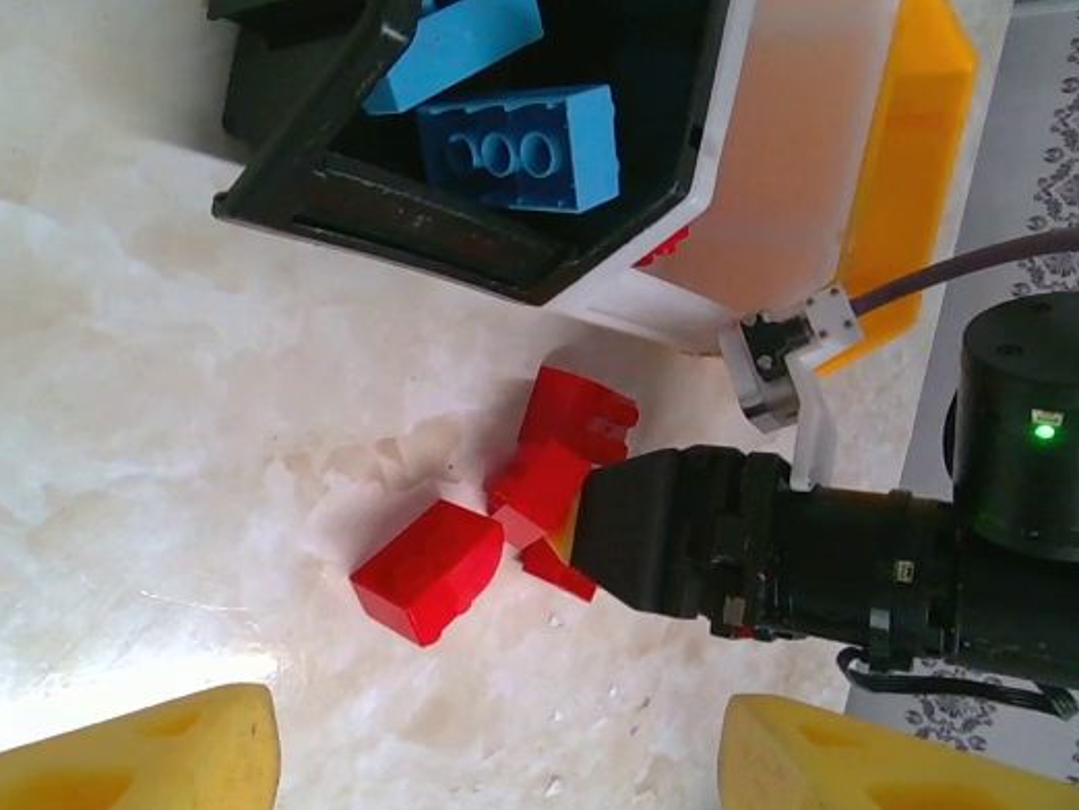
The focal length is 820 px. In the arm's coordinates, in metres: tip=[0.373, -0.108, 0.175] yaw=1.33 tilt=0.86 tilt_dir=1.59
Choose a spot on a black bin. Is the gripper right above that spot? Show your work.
Black bin: at (389, 215)
Spot straight below the gripper: (15, 457)
Offset right in the picture ~ 0.085 m
Offset up in the picture ~ 0.058 m
Picture right, in the arm's axes = (cos(yaw), sin(yaw)) = (cos(1.33), sin(1.33)) = (0.238, 0.971)
Picture up, in the arm's axes = (-sin(yaw), cos(yaw)) = (-0.971, 0.238)
Move = offset right * picture right + offset up * picture up = 0.085 * (0.238, 0.971) + 0.058 * (-0.971, 0.238) = (-0.036, 0.096) m
New position = tip + move = (0.373, -0.108) + (-0.036, 0.096) = (0.337, -0.012) m
Length of the move = sqrt((-0.036)**2 + 0.096**2) = 0.103 m
Lined up (within 0.02 m)? 0.103 >= 0.02, so no
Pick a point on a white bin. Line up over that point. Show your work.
White bin: at (788, 116)
Spot straight below the gripper: (15, 457)
Offset right in the picture ~ 0.294 m
Offset up in the picture ~ 0.099 m
Picture right, in the arm's axes = (cos(yaw), sin(yaw)) = (cos(1.33), sin(1.33)) = (0.238, 0.971)
Picture up, in the arm's axes = (-sin(yaw), cos(yaw)) = (-0.971, 0.238)
Move = offset right * picture right + offset up * picture up = 0.294 * (0.238, 0.971) + 0.099 * (-0.971, 0.238) = (-0.026, 0.309) m
New position = tip + move = (0.373, -0.108) + (-0.026, 0.309) = (0.347, 0.201) m
Length of the move = sqrt((-0.026)**2 + 0.309**2) = 0.310 m
Already lined up (within 0.02 m)? 0.310 >= 0.02, so no
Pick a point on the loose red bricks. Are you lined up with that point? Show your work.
Loose red bricks: at (505, 509)
Spot straight below the gripper: (15, 457)
Offset right in the picture ~ 0.153 m
Offset up in the picture ~ -0.049 m
Picture right, in the arm's axes = (cos(yaw), sin(yaw)) = (cos(1.33), sin(1.33)) = (0.238, 0.971)
Picture up, in the arm's axes = (-sin(yaw), cos(yaw)) = (-0.971, 0.238)
Move = offset right * picture right + offset up * picture up = 0.153 * (0.238, 0.971) + (-0.049) * (-0.971, 0.238) = (0.084, 0.137) m
New position = tip + move = (0.373, -0.108) + (0.084, 0.137) = (0.457, 0.029) m
Length of the move = sqrt(0.084**2 + 0.137**2) = 0.161 m
Lined up (within 0.02 m)? 0.161 >= 0.02, so no
